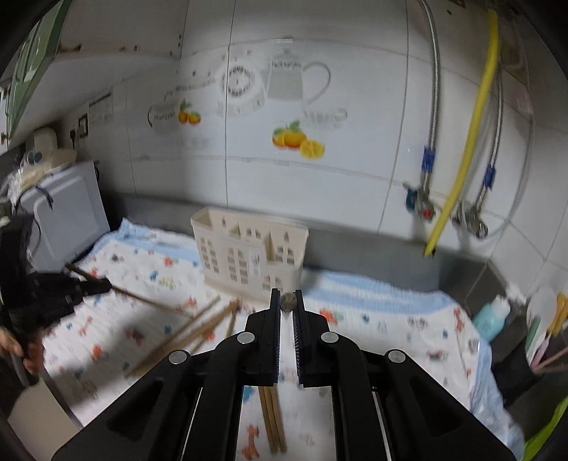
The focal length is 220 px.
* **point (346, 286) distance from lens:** 0.447 metres.
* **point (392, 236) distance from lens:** 0.415 metres.
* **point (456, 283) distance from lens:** 0.399 metres.
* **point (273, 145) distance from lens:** 0.389 metres.
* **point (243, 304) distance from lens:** 0.389 metres.
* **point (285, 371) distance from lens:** 0.285 metres.
